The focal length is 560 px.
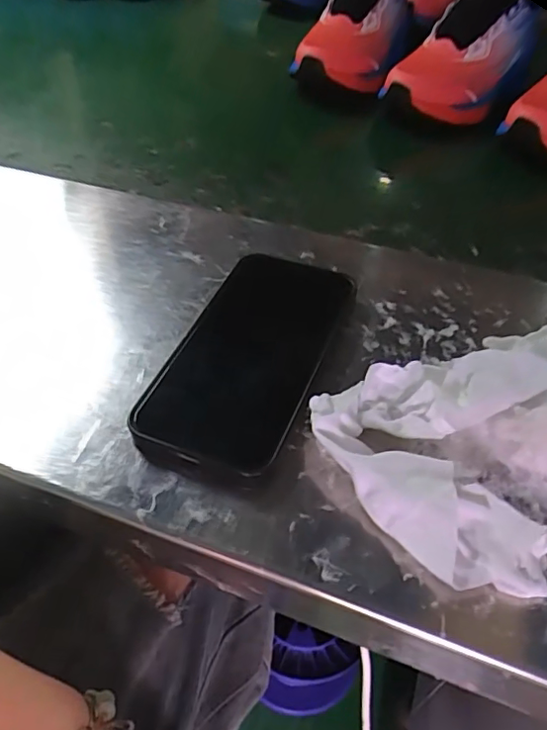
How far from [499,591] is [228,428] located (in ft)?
0.42

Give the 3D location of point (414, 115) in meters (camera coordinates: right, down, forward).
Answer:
(0.141, -0.250, 0.581)

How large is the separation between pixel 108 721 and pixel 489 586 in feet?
0.61

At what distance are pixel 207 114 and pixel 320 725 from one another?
95.1 cm

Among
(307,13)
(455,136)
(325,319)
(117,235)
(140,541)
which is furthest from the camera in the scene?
(307,13)

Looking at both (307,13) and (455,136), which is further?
(307,13)

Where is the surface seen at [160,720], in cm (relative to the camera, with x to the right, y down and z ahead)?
(-6.8, 21.5, 32.5)

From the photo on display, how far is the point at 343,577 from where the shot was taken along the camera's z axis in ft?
0.72

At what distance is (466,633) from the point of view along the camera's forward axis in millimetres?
207

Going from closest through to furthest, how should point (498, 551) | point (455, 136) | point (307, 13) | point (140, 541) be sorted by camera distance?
1. point (498, 551)
2. point (140, 541)
3. point (455, 136)
4. point (307, 13)

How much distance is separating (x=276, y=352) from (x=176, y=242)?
0.14m

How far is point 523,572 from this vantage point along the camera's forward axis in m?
0.22

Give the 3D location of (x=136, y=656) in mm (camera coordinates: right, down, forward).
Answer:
(-80, 170, 315)

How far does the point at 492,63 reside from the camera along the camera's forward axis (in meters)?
0.58

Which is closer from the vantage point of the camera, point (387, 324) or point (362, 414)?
point (362, 414)

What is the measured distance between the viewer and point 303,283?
328mm

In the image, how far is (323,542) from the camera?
0.749 ft

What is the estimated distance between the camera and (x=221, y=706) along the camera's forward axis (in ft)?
1.24

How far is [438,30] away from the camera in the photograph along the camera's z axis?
22.70 inches

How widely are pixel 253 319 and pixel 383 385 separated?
0.08m

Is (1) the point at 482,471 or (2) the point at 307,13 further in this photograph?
(2) the point at 307,13

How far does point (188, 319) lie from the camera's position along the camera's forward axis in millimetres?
323

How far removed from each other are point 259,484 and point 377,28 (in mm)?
581
